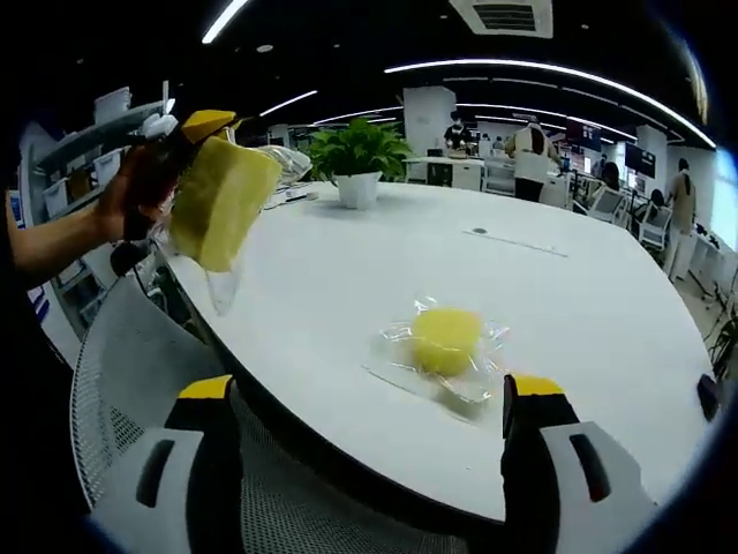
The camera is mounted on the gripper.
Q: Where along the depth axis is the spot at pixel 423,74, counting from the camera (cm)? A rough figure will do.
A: 378 centimeters
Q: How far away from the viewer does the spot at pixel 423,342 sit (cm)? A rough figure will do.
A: 25 centimeters
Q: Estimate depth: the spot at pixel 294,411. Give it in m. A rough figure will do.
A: 0.21 meters
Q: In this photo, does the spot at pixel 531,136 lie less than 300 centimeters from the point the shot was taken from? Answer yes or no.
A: Yes
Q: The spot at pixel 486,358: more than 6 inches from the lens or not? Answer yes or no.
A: Yes
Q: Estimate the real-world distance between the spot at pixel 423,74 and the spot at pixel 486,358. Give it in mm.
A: 5630 millimeters
